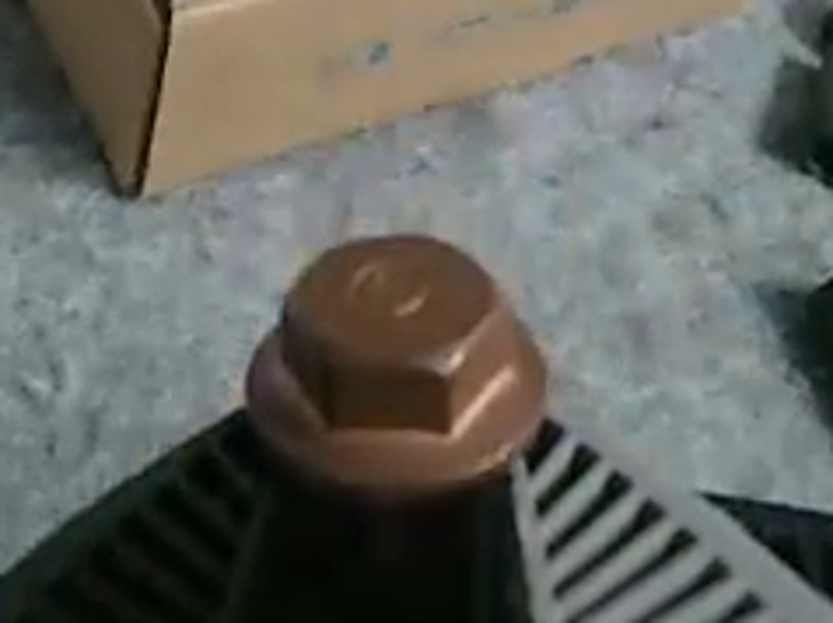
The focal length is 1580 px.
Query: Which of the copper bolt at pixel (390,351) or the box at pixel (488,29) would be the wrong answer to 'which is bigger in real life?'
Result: The copper bolt
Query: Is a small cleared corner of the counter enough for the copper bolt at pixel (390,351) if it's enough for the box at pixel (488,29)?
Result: Yes
